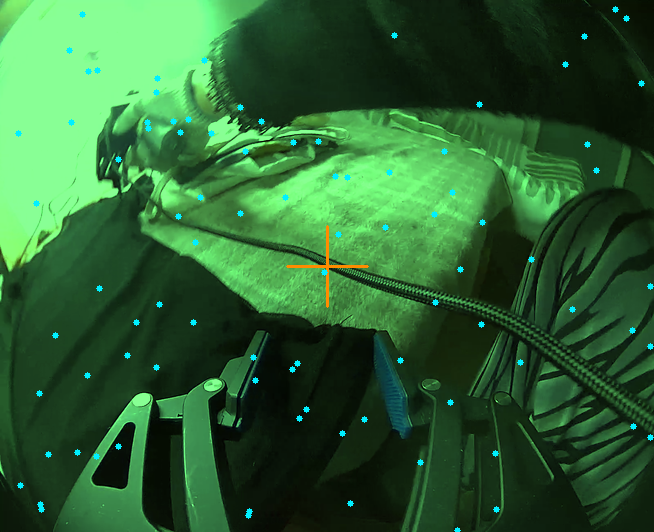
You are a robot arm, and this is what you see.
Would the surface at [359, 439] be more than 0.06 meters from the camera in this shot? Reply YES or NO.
YES
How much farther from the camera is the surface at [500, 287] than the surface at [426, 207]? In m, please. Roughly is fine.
Approximately 0.25 meters
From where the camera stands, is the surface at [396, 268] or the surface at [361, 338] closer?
The surface at [361, 338]
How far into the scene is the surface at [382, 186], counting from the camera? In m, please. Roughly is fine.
Approximately 0.25 meters
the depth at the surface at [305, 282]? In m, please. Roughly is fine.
Approximately 0.16 meters
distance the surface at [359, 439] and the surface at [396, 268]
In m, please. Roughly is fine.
Approximately 0.11 meters
